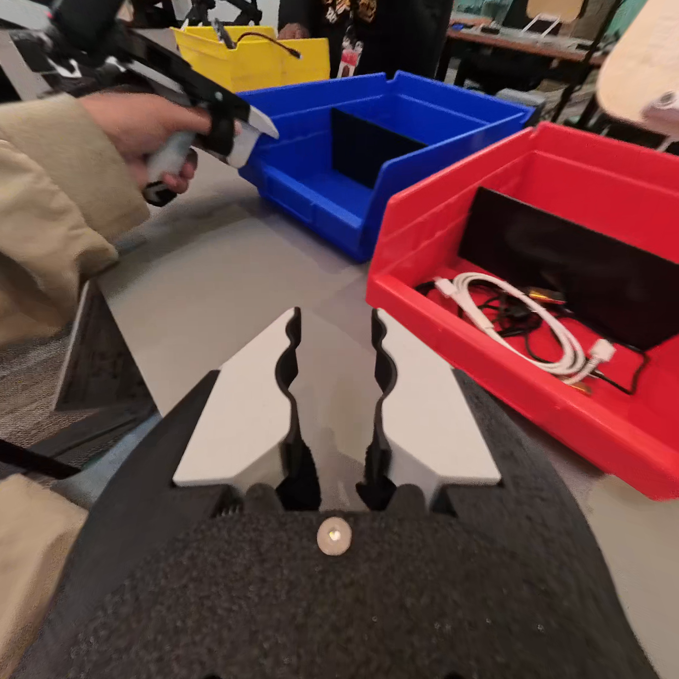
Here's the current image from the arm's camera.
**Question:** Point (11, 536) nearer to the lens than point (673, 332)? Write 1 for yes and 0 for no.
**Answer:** 1

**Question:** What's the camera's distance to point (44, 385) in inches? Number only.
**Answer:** 35.6

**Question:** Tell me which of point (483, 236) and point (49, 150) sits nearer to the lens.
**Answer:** point (49, 150)

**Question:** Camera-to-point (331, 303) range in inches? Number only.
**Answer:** 10.4

